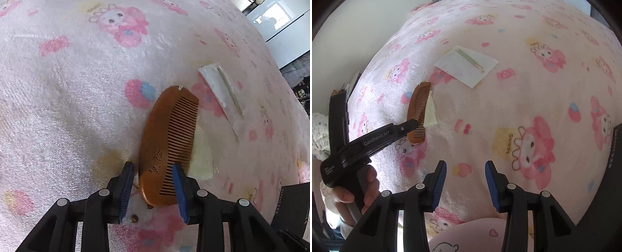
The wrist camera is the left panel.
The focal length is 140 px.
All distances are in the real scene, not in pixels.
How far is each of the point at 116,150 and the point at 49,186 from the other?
0.060m

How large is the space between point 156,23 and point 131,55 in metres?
0.086

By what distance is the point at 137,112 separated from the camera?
0.396 feet

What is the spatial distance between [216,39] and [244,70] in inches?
3.83

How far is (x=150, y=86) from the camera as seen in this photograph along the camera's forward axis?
0.133 m

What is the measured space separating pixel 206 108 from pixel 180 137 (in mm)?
57

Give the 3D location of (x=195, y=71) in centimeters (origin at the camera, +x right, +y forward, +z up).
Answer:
(5.3, 17.1, 7.0)

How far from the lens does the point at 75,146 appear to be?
9.0cm

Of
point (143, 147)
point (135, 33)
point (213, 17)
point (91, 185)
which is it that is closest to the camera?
point (91, 185)

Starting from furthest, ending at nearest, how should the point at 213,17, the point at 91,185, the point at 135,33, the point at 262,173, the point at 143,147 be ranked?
the point at 213,17, the point at 262,173, the point at 135,33, the point at 143,147, the point at 91,185

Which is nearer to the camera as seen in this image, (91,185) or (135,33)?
(91,185)

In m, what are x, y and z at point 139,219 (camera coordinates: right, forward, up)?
(-0.012, 0.097, -0.076)

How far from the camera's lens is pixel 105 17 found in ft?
0.421

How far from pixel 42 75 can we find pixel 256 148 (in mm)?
309

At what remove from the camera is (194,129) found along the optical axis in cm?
14.3

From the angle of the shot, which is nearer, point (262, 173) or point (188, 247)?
point (188, 247)

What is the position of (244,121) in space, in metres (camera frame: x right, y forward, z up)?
(0.146, 0.200, 0.008)

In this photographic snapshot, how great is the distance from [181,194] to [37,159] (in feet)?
0.334

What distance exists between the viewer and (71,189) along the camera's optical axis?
8.1cm

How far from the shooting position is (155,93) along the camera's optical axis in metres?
0.134

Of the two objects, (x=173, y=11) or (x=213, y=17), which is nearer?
(x=173, y=11)

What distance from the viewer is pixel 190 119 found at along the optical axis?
0.472 ft

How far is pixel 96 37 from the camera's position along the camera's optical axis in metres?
0.117
